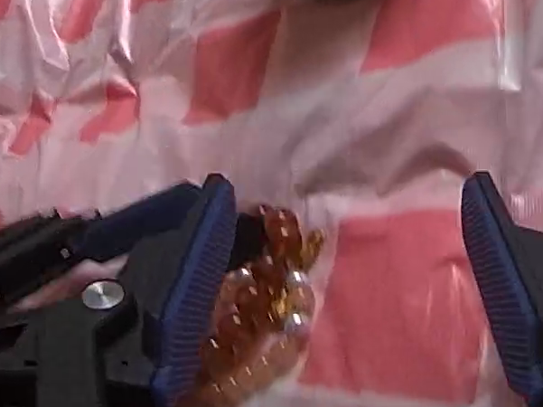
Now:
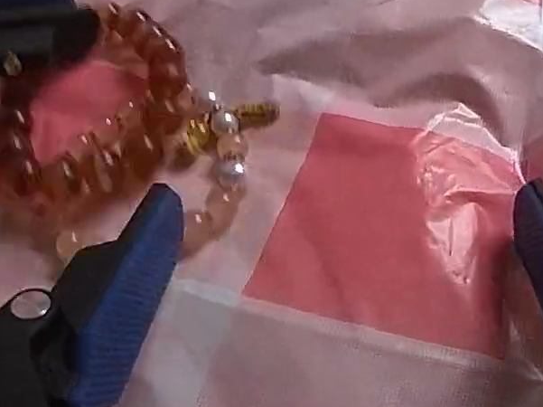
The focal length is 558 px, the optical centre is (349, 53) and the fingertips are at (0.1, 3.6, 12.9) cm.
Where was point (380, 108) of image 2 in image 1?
[382, 198]
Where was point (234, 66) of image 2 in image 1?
[282, 200]
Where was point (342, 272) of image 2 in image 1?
[354, 352]
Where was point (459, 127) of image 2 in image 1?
[436, 198]
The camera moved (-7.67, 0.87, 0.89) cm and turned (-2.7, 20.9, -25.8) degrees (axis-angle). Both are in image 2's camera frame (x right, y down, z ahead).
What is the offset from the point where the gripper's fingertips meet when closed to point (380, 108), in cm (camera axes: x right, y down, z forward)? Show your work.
In image 1: (382, 198)
Lens distortion: small
Without the rotation = (382, 198) rotated by (2.7, -20.9, 25.8) degrees = (115, 132)
Disparity in x = 115 − 380 = -265 px
Pixels from centre = 115 − 349 = -234 px
Depth = (focal length × move right − pixels from centre × move ahead) ÷ disparity = (558 × (-7.67) − (-234) × 0.89) ÷ (-265) = (-4279.86 − (-208.26)) ÷ (-265) = -4071.6 ÷ (-265) = 15.4 cm
Right of the camera = (x − centre x) × depth ÷ focal length = (380 − 349) × 15.4 ÷ 558 = 0.9 cm
Down from the camera = (y − centre y) × depth ÷ focal length = (108 − 53) × 15.4 ÷ 558 = 1.5 cm
Offset = (right, down, depth) − fingertips = (0.9, 1.5, 15.4) − (0.1, 3.6, 12.9) = (0.8, -2.1, 2.5) cm
Between the fingers? no
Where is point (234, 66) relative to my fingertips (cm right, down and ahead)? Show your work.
In image 1: (282, 200)
Lens distortion: small
Without the rotation = (282, 200) rotated by (2.7, -20.9, 25.8) degrees = (2, 93)
Disparity in x = 2 − 234 = -232 px
Pixels from centre = 2 − 349 = -347 px
Depth = (focal length × move right − pixels from centre × move ahead) ÷ disparity = (558 × (-7.67) − (-347) × 0.89) ÷ (-232) = (-4279.86 − (-308.83)) ÷ (-232) = -3971.03 ÷ (-232) = 17.1 cm
Right of the camera = (x − centre x) × depth ÷ focal length = (234 − 349) × 17.1 ÷ 558 = -3.5 cm
Down from the camera = (y − centre y) × depth ÷ focal length = (66 − 53) × 17.1 ÷ 558 = 0.4 cm
Offset = (right, down, depth) − fingertips = (-3.5, 0.4, 17.1) − (0.1, 3.6, 12.9) = (-3.6, -3.2, 4.2) cm
Between the fingers? no
